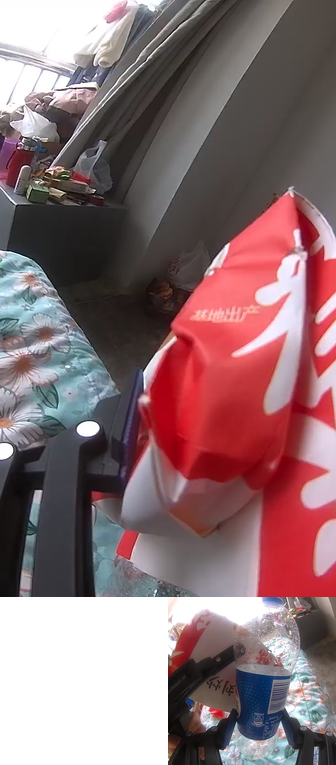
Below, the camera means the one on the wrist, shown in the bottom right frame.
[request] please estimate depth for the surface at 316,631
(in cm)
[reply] 81.0
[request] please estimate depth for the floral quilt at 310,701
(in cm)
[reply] 19.5
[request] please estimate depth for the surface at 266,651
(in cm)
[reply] 7.1
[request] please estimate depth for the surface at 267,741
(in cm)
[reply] 9.7
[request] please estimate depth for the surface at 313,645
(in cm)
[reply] 92.3
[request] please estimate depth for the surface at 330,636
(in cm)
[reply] 79.9
